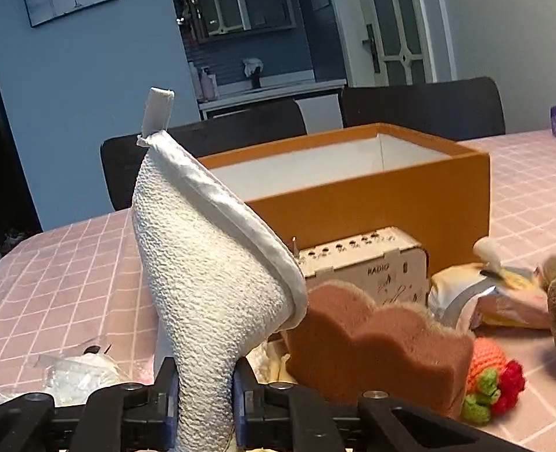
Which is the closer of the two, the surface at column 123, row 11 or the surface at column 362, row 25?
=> the surface at column 123, row 11
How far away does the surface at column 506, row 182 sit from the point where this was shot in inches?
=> 24.0 in
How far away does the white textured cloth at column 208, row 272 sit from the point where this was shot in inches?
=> 5.6 in
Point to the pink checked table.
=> column 22, row 307
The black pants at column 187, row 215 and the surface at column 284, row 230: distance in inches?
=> no black pants visible
